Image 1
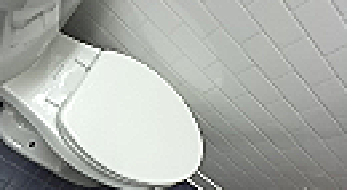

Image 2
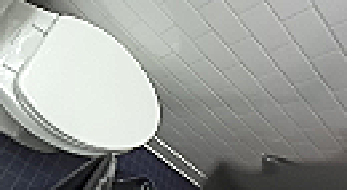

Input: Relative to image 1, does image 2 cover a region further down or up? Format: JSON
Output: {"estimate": "down"}
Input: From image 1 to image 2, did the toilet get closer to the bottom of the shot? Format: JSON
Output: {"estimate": "no"}
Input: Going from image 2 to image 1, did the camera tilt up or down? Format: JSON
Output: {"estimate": "up"}
